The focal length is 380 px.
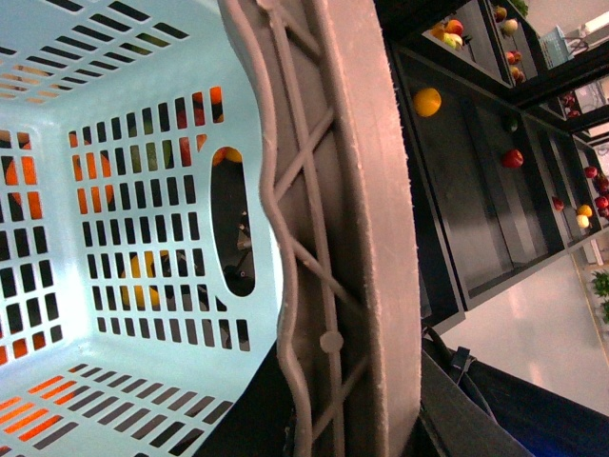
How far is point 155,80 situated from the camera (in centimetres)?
26.1

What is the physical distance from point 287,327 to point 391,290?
2.0cm

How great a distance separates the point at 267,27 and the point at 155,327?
275 millimetres

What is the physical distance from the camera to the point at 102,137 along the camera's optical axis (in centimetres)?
30.5

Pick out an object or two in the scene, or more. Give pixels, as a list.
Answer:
- handle (249, 157)

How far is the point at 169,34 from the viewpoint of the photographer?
0.22 m

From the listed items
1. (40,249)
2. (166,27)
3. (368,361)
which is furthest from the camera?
(40,249)

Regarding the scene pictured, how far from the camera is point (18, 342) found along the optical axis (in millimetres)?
276

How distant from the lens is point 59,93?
28.2 centimetres

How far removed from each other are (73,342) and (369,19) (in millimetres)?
337

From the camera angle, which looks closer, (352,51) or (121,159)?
(352,51)

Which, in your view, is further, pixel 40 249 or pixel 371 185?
pixel 40 249

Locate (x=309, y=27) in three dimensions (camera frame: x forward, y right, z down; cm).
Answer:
(6.7, 0.1, -3.7)

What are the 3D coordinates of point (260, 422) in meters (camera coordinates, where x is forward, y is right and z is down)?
(0.064, -0.007, 0.032)

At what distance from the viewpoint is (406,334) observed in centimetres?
6.9

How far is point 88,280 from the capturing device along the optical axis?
0.31m

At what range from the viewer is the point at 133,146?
283 millimetres
